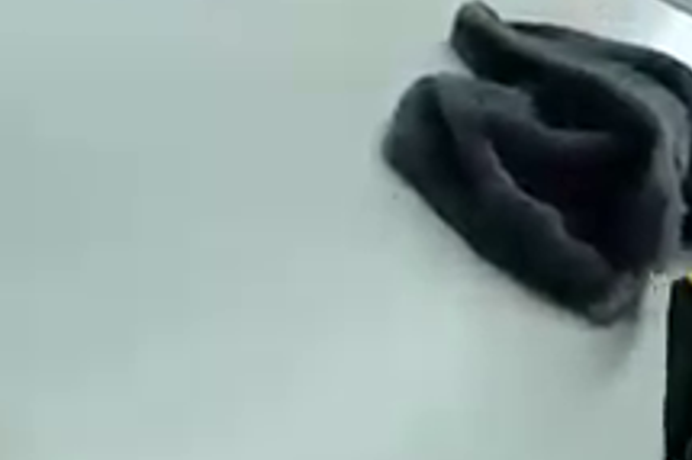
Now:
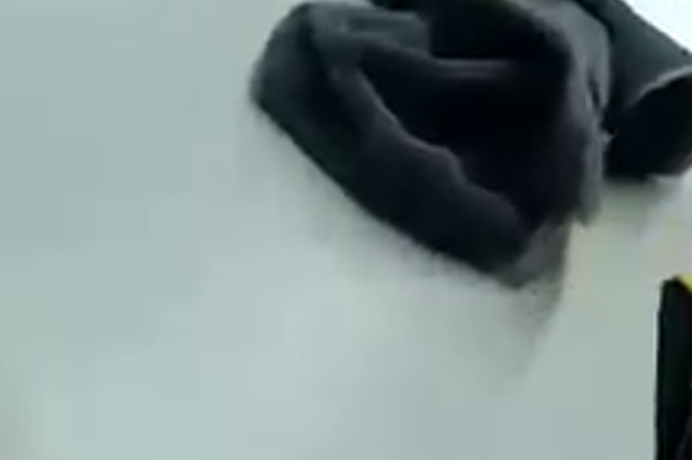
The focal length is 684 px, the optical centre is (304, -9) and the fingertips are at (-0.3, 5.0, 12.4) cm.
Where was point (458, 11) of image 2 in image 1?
[560, 88]
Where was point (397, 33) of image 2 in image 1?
[510, 106]
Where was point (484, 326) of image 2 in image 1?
[571, 360]
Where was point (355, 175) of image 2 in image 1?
[476, 229]
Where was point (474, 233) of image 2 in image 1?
[571, 280]
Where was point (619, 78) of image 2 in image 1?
out of view
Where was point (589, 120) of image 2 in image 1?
[671, 185]
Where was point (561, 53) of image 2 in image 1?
[650, 127]
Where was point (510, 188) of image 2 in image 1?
[601, 241]
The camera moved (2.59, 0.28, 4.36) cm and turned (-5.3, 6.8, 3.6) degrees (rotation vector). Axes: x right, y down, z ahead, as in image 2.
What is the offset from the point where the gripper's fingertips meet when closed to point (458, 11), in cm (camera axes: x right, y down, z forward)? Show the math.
Match in image 1: (560, 88)
Lens distortion: too large to triangulate
Estimated depth ≈ 34.5 cm
Right of the camera = (x - centre x) * depth / focal length = (458 - 304) * 34.5 / 684 = 7.8 cm
Down from the camera = (y - centre y) * depth / focal length = (11 - (-9)) * 34.5 / 684 = 1.0 cm
From the fingertips = (right, down, depth) - fingertips = (7.8, 1.0, 34.5) - (-0.3, 5.0, 12.4) = (8.1, -4.0, 22.1) cm
Between the fingers? no
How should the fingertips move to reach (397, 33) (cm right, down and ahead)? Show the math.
Match in image 1: (510, 106)
Lens distortion: too large to triangulate
Estimated depth ≈ 32.7 cm
Right of the camera = (x - centre x) * depth / focal length = (397 - 304) * 32.7 / 684 = 4.4 cm
Down from the camera = (y - centre y) * depth / focal length = (33 - (-9)) * 32.7 / 684 = 2.0 cm
From the fingertips = (right, down, depth) - fingertips = (4.4, 2.0, 32.7) - (-0.3, 5.0, 12.4) = (4.7, -3.0, 20.3) cm
Between the fingers? no
